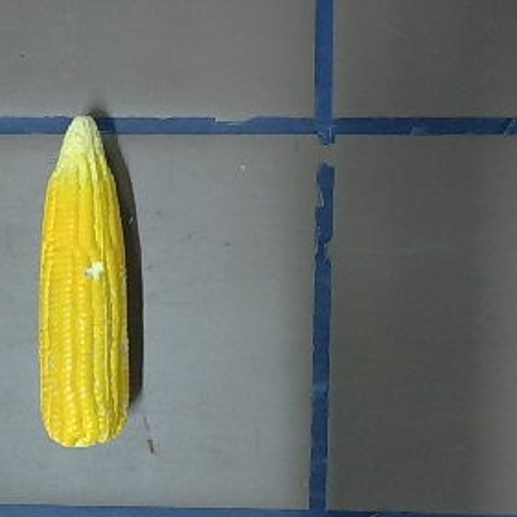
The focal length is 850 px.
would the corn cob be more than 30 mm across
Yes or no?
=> yes
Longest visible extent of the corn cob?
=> 187 mm
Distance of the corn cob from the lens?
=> 472 mm
